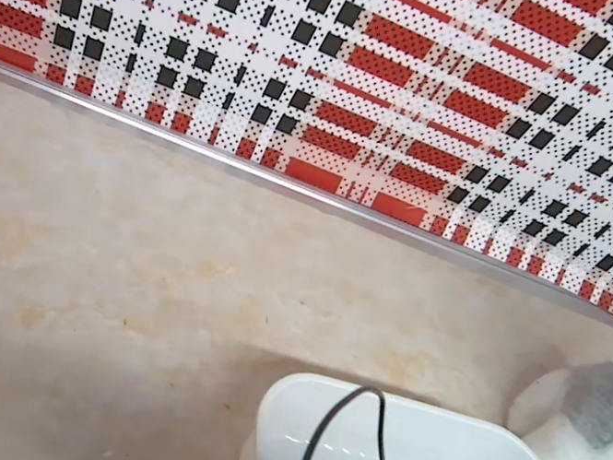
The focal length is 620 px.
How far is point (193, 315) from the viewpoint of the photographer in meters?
0.506

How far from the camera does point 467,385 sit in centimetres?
61.5

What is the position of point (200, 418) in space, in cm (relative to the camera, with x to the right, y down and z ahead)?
(-8.1, 13.1, 45.0)

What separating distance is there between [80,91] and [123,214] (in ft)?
0.616

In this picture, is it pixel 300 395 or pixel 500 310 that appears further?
pixel 500 310

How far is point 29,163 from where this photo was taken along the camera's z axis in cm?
52.2

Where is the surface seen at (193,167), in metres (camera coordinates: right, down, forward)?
(-0.119, -0.059, 0.625)

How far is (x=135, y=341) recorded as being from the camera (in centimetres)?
46.2

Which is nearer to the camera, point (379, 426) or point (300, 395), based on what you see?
point (300, 395)

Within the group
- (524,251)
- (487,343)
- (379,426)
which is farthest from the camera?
(524,251)

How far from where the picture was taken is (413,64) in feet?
2.149

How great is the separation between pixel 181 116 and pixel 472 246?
0.399 m

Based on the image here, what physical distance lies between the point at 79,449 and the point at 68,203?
8.28 inches

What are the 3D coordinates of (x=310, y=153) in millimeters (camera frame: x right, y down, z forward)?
(-1, -81, 726)

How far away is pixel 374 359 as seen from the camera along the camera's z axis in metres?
0.579

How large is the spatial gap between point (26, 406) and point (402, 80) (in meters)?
0.470

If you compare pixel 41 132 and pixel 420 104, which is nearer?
pixel 41 132

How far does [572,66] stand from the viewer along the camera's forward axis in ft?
2.174

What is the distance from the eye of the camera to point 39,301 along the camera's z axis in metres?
0.442

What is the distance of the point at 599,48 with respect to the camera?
0.648 meters

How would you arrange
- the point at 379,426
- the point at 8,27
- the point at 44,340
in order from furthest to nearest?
the point at 8,27, the point at 379,426, the point at 44,340

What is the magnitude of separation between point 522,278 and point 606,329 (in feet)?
0.361

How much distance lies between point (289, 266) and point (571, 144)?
34.5cm
